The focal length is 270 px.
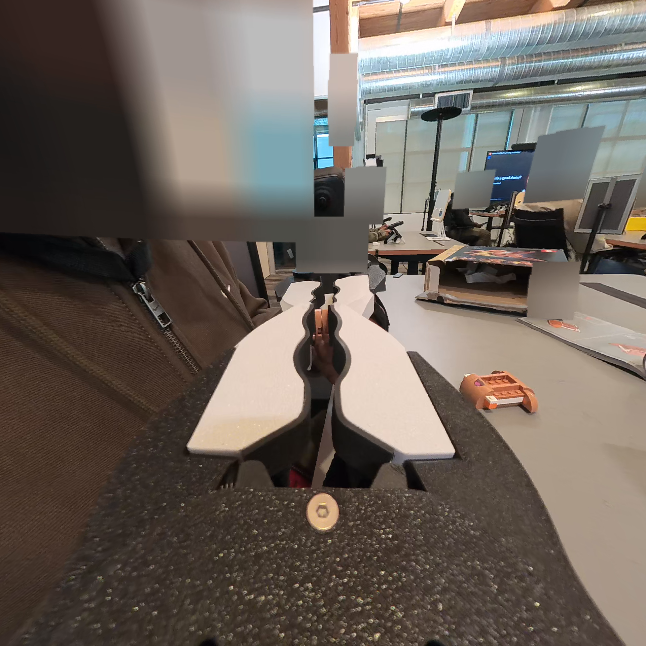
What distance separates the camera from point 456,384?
0.332 m

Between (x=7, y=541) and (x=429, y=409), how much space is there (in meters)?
0.154

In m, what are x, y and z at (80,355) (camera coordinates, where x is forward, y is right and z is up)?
(0.139, -0.124, -0.017)

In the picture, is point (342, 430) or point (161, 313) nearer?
point (342, 430)

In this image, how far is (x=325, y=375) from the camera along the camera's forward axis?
26.3cm

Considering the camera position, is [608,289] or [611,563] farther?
[608,289]

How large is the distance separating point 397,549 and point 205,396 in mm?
58

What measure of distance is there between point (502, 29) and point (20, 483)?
547.3cm

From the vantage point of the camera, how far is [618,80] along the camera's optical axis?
180.10 inches

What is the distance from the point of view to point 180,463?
61mm

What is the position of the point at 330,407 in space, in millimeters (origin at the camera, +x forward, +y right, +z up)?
(298, 9, -94)

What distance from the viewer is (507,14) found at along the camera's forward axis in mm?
3765

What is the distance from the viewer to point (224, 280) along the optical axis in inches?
11.42

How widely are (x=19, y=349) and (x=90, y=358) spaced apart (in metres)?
0.027

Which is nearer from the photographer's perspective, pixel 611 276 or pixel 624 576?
pixel 624 576

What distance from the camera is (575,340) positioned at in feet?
1.333

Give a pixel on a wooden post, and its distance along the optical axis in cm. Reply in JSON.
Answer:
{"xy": [341, 34], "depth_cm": 238.1}

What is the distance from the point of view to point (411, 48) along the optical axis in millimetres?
3579
